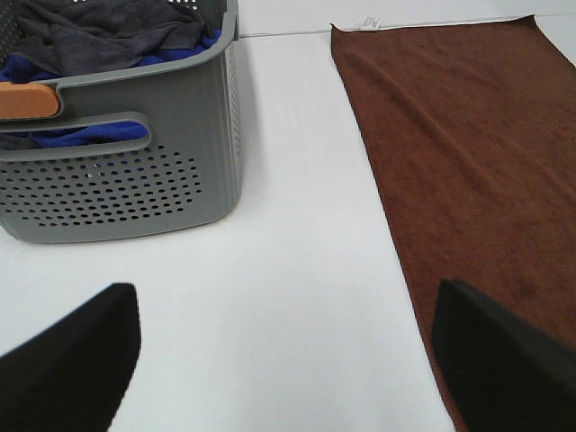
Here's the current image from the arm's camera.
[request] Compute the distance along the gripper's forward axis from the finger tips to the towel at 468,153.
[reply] about 39.1cm
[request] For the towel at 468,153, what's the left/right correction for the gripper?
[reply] right by 21.4cm
